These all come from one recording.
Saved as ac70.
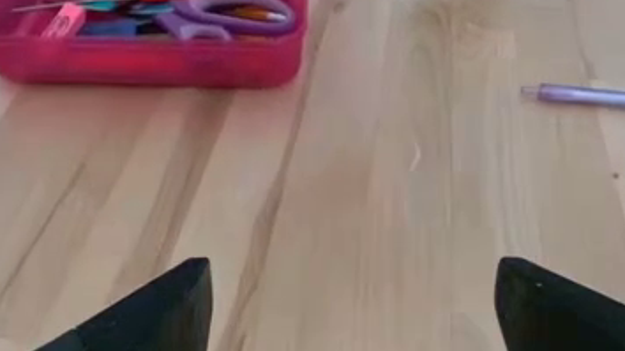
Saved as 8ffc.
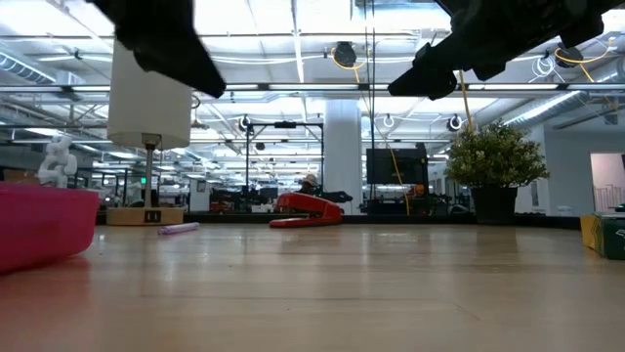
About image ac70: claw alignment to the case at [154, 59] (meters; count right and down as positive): [-0.101, -0.001]
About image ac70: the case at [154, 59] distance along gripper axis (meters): 0.268
